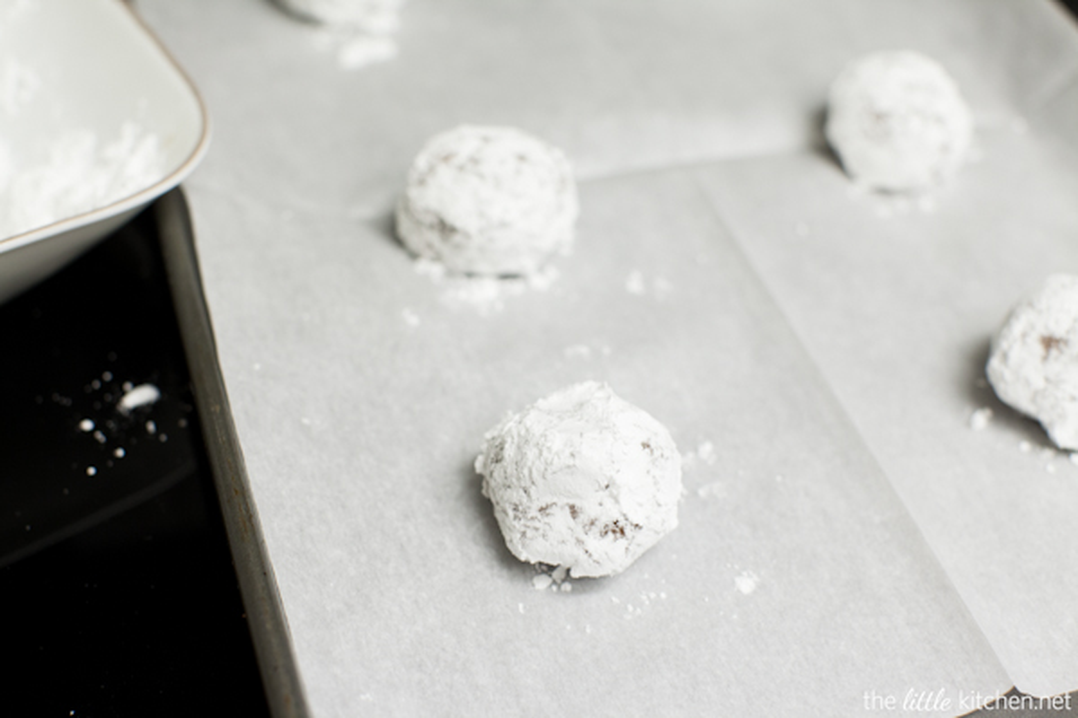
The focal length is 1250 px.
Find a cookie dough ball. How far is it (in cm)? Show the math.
Pixel: (583, 480)
Endpoints: (477, 462), (678, 498)
Size in the image = √((678 - 477)² + (498 - 462)²) = 204 px
Physical size ≈ 3.7 cm
Distance = focal length × physical size / size in the image = 1250 × 3.7 / 204 = 22.7 cm
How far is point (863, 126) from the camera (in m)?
0.303
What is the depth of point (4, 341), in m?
0.258
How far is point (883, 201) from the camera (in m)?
0.308
